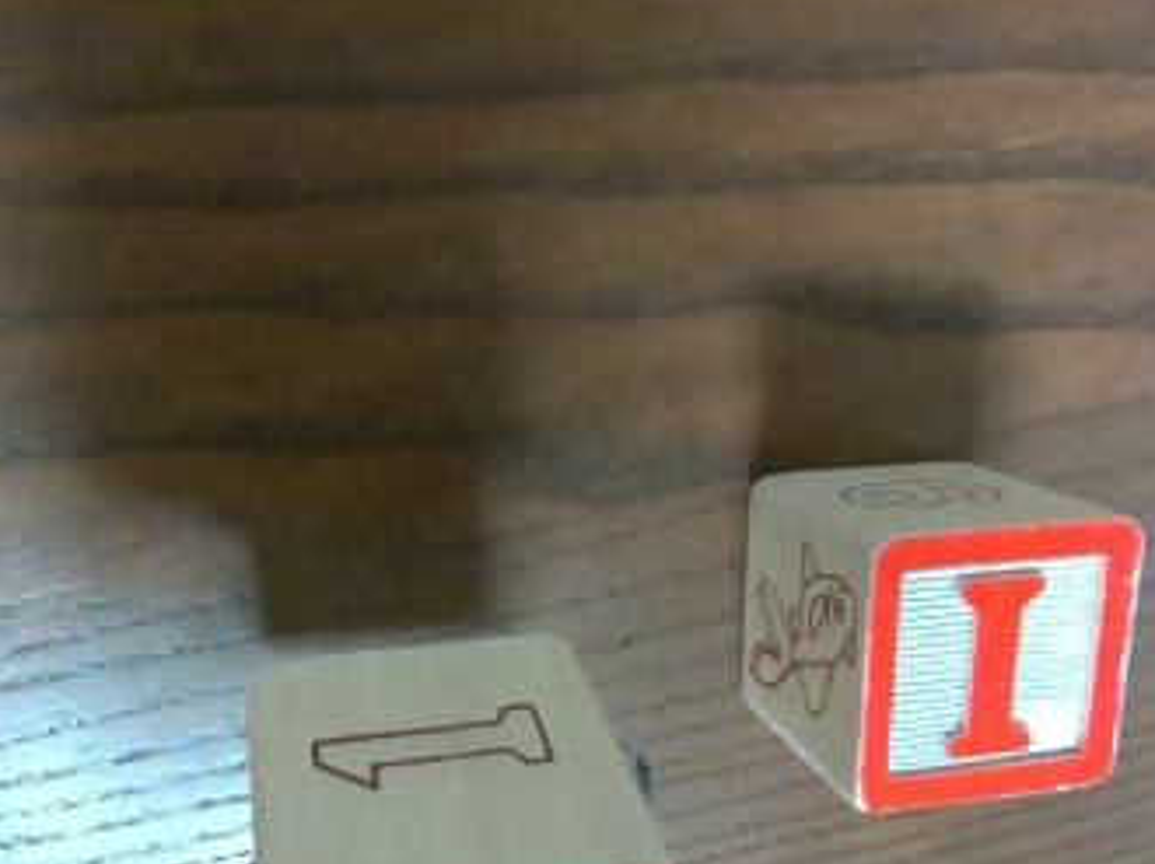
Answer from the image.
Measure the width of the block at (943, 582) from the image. roughly 0.040 metres
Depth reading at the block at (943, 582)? roughly 0.111 metres
